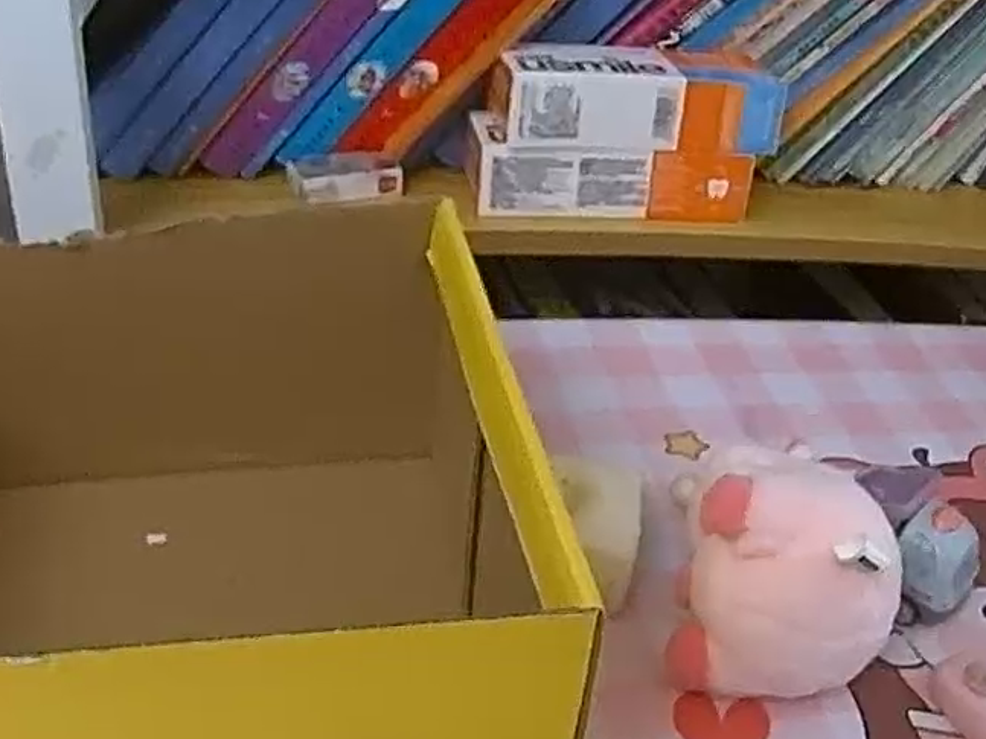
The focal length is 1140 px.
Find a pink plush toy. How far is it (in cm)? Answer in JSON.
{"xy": [787, 584], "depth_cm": 35.0}
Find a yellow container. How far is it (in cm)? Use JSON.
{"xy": [186, 537], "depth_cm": 43.9}
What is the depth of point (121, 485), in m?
0.460
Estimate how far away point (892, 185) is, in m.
0.648
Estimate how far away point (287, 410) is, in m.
0.456
